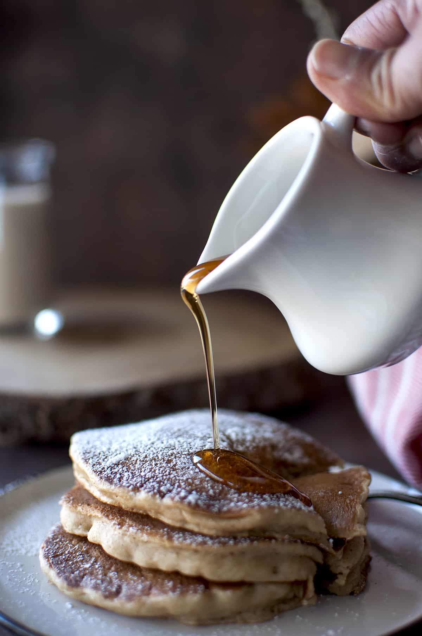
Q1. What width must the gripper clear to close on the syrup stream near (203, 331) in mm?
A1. 4 mm

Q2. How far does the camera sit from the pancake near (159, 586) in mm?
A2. 371 mm

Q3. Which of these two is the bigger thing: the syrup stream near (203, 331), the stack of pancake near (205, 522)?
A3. The stack of pancake

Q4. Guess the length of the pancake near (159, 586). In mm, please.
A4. 97 mm

